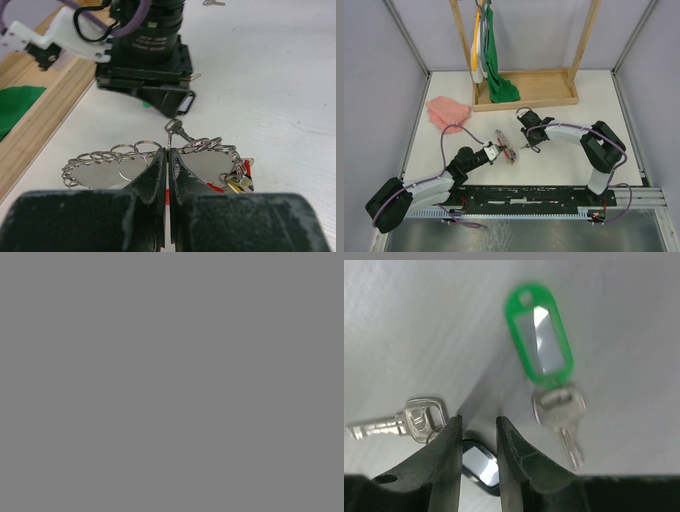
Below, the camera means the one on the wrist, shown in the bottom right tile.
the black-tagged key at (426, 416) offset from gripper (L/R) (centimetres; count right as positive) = -3
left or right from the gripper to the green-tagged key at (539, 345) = right
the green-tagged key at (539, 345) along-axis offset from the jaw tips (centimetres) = 2
